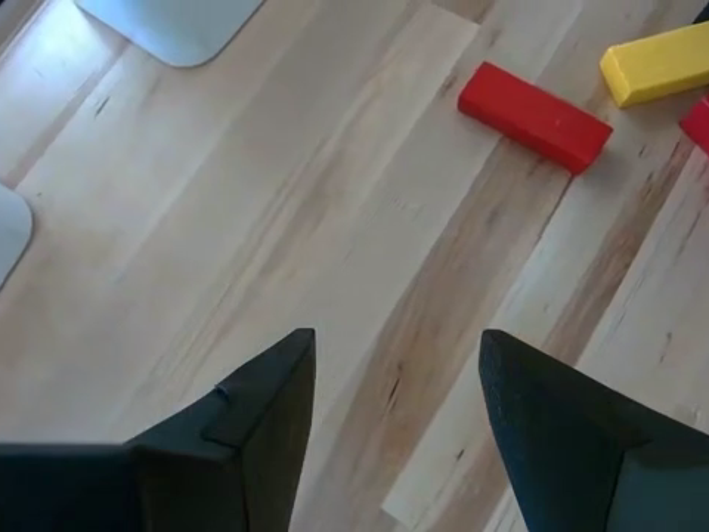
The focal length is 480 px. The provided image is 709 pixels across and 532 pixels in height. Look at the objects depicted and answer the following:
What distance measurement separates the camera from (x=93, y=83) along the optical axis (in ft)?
0.95

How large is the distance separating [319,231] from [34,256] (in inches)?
6.34

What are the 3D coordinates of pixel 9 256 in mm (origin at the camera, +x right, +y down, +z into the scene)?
(-188, -5, 261)

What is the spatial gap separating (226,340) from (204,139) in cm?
11.6

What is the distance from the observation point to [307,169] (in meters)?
0.26

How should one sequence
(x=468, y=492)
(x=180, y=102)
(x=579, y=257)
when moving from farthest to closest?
(x=180, y=102), (x=579, y=257), (x=468, y=492)

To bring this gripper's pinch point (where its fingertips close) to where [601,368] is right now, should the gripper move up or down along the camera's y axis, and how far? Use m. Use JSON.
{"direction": "down", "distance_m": 0.029}

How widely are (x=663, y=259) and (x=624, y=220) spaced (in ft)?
0.09

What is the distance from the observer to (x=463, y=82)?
0.876 feet

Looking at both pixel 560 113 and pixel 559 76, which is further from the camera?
pixel 559 76

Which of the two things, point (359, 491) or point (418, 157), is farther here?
point (418, 157)

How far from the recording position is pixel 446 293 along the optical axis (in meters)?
0.24

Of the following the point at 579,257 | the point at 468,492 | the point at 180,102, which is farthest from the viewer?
the point at 180,102

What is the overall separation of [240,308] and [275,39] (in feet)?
0.53

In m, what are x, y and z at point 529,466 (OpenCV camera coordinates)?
(0.031, 0.035, 0.083)

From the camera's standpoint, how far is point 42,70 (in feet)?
0.97

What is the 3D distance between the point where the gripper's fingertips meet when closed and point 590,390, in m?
0.04

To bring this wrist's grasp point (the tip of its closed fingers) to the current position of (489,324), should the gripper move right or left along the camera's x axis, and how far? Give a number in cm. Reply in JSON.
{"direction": "right", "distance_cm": 5.4}

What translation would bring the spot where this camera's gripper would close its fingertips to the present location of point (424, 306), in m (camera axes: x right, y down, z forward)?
(0.023, 0.000, 0.130)

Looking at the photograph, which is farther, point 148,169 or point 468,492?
point 148,169

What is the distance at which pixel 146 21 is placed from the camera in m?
0.25

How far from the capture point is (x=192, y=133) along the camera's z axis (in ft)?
0.91

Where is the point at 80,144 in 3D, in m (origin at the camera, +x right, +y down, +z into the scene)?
(-0.161, -0.071, 0.282)

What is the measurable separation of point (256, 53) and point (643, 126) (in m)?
0.22

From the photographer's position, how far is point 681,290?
228mm

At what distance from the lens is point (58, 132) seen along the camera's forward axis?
0.28 m

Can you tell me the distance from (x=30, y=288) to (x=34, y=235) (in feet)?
0.10
